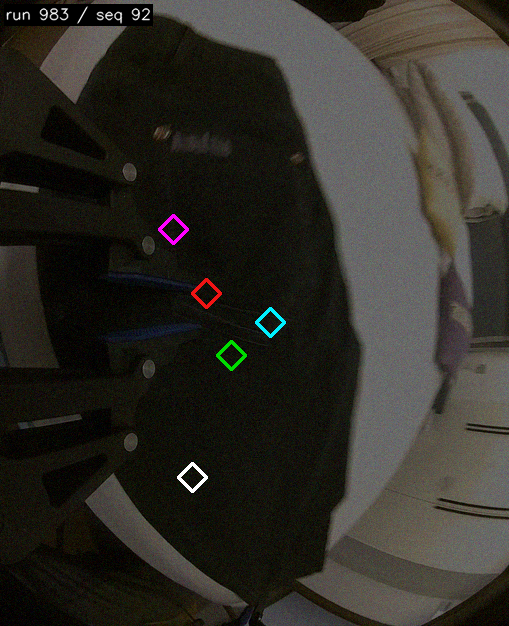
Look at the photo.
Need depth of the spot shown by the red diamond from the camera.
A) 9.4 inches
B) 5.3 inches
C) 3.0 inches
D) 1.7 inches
B)
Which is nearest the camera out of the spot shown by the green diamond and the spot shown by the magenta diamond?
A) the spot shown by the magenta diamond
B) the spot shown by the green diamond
A)
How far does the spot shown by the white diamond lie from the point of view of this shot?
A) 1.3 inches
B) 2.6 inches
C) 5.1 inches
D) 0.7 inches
C)
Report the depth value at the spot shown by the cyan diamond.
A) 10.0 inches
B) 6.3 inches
B)
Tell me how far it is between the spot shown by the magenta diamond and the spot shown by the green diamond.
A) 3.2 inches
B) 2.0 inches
A)
